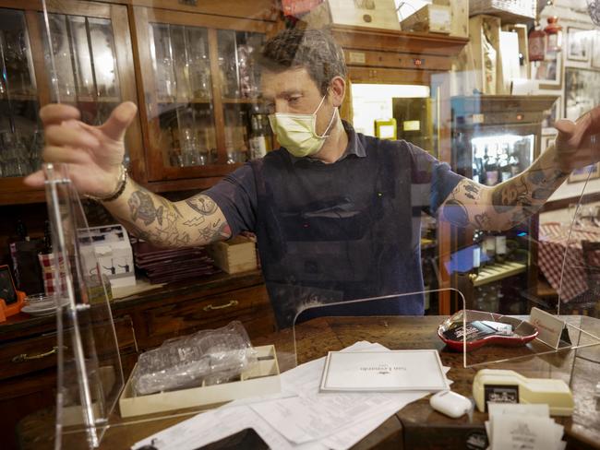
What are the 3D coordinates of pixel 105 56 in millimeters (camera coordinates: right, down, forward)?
(-688, -597, 1521)

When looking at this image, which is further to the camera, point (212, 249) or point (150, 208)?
point (212, 249)

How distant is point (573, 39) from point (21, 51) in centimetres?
194

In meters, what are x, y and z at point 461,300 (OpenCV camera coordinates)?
(0.49, 0.23, 1.32)

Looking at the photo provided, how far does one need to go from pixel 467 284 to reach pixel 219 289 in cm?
85

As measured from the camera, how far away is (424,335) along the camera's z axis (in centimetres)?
108

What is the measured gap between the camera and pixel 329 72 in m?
1.23

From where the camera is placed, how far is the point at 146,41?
5.42ft

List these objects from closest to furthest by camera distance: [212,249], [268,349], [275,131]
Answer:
[268,349]
[275,131]
[212,249]

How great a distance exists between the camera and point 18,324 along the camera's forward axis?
155 centimetres

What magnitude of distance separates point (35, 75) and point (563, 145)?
1712 millimetres

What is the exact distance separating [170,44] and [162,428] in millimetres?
1414

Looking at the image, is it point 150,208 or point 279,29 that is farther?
point 279,29

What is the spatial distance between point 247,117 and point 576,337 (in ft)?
3.72

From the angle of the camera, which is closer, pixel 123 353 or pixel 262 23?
pixel 123 353

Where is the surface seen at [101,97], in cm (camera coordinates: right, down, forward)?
(-49, -32, 107)

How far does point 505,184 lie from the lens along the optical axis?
1.22m

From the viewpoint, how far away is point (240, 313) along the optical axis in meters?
1.50

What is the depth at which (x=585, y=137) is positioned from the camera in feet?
3.44

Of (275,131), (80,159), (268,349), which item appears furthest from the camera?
(275,131)

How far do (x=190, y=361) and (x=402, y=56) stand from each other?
1136 mm

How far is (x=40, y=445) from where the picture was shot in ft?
2.56

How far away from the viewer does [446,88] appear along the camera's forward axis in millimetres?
1539
